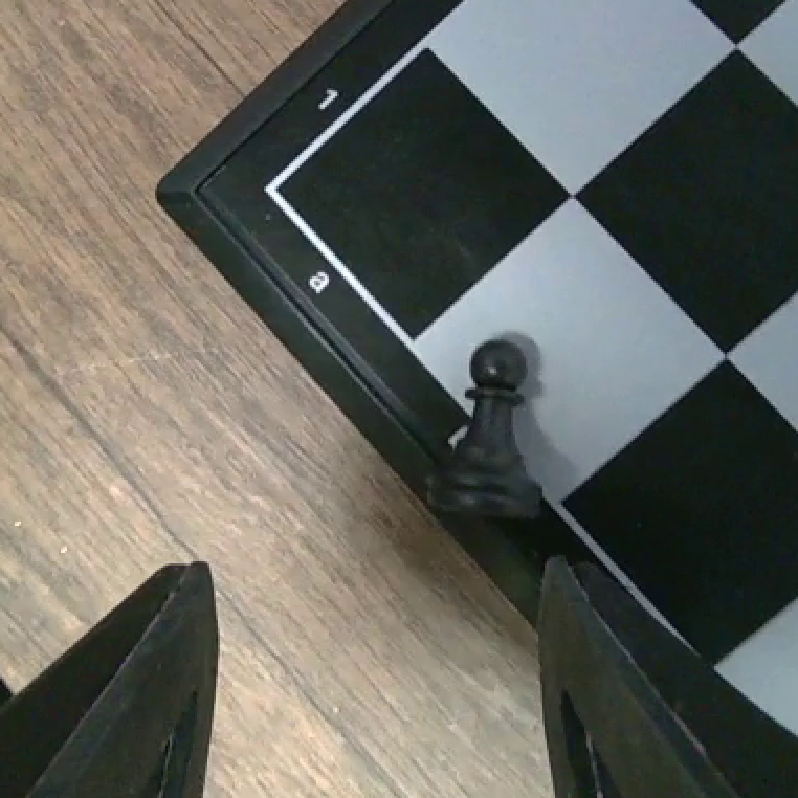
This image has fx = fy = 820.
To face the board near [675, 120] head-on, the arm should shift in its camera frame up.
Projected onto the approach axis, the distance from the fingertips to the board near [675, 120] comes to 4.8 cm.
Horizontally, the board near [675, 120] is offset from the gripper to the right.
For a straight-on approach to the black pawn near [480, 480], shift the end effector 1.4 cm to the right and 0.6 cm up.
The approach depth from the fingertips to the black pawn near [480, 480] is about 1.8 cm.
